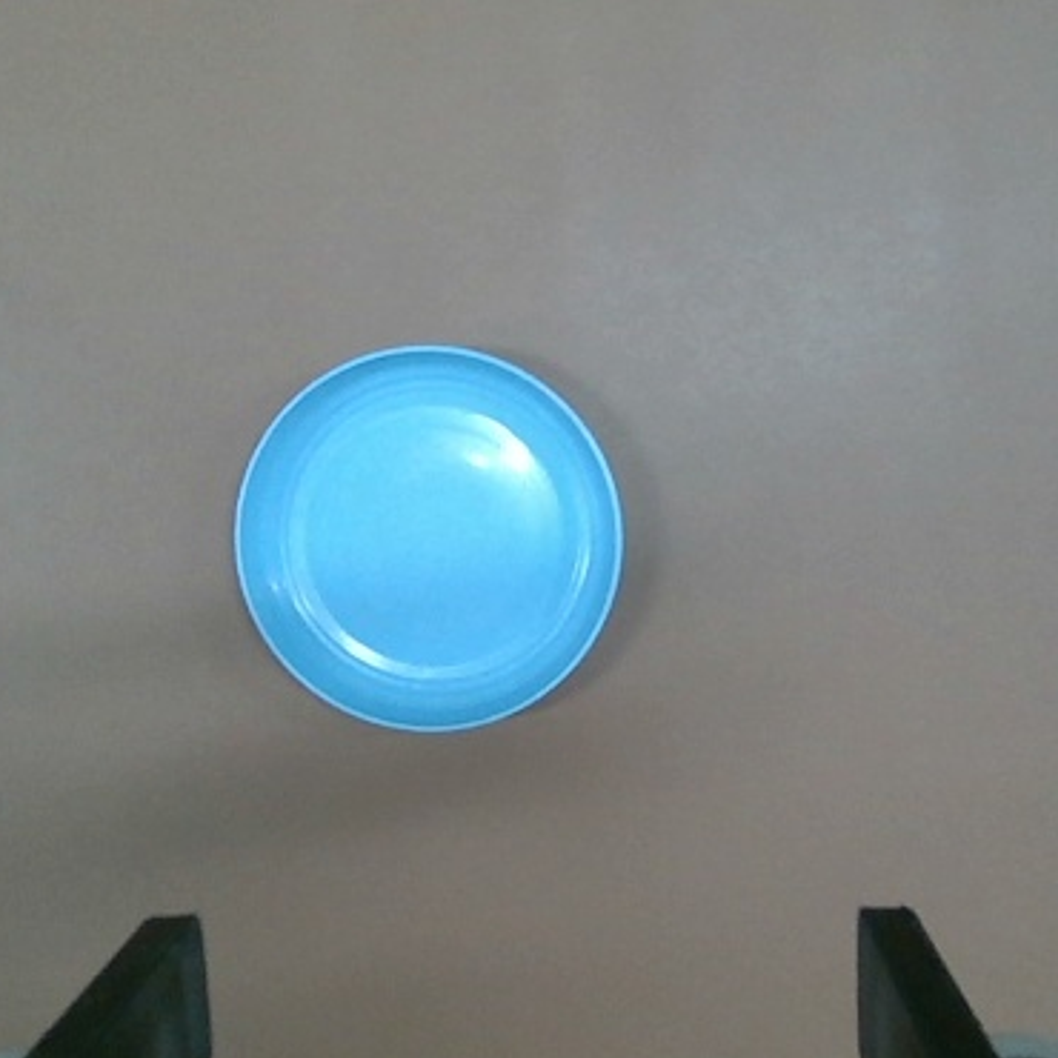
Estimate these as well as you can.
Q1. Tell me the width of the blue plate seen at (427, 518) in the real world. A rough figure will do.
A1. 20 centimetres

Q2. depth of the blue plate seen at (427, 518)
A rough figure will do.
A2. 58 centimetres

